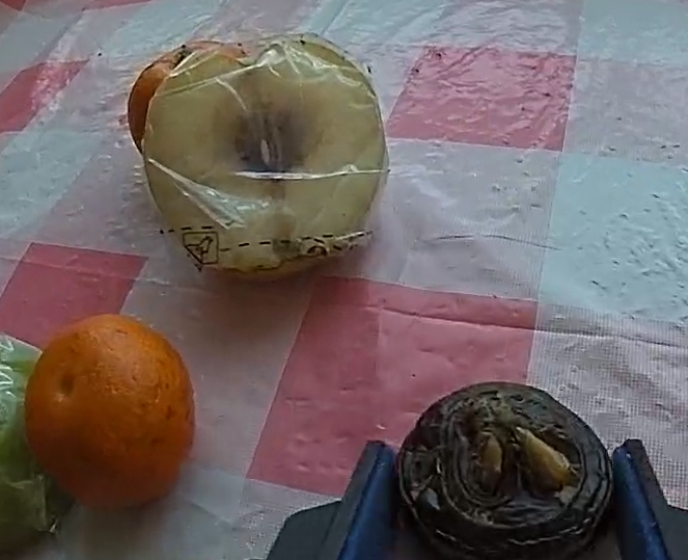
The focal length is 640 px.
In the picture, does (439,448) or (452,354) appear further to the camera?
(452,354)

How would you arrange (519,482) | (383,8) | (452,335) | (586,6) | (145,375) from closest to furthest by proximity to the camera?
(519,482) → (145,375) → (452,335) → (586,6) → (383,8)

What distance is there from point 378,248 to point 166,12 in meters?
0.210

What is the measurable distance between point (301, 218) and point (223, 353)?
0.129 feet

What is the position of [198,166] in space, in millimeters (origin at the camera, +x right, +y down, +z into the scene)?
(-36, -27, 153)

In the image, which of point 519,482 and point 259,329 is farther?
point 259,329

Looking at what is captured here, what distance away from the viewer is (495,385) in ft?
0.384

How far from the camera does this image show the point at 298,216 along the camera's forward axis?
0.500 ft

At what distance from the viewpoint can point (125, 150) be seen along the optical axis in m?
0.227

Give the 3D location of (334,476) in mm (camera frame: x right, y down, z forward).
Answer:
(-3, 42, 133)

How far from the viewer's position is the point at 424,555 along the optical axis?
11.8cm

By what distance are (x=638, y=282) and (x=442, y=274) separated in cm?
4.9

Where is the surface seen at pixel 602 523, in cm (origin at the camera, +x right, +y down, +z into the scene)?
(4.4, 4.3, 10.0)

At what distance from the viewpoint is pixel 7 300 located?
193 mm

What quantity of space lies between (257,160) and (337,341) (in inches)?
1.89

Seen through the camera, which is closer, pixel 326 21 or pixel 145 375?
pixel 145 375

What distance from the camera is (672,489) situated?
0.112 metres

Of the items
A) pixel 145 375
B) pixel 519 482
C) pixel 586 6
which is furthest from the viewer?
pixel 586 6

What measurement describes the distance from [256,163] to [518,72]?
0.345ft

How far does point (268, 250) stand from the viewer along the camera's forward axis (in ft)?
0.495

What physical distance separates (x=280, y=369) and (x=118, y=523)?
0.180 ft

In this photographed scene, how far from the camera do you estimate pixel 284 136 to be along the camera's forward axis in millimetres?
157

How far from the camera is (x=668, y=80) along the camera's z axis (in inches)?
7.54
